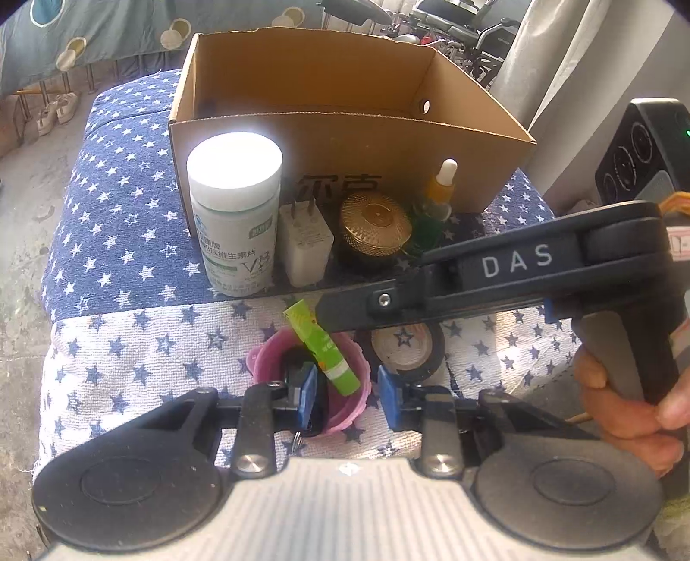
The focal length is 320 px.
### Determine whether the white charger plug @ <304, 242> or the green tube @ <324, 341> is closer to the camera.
The green tube

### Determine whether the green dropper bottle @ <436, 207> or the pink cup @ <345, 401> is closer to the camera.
The pink cup

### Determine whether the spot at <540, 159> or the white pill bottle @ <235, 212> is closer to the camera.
The white pill bottle @ <235, 212>

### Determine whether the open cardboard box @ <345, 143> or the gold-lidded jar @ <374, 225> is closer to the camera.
The open cardboard box

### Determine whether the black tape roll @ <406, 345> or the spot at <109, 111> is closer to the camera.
The black tape roll @ <406, 345>

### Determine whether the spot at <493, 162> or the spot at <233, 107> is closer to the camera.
The spot at <493, 162>

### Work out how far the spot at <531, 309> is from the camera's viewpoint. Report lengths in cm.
30.1 cm

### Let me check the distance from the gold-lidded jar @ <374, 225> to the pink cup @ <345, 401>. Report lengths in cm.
13.6 cm

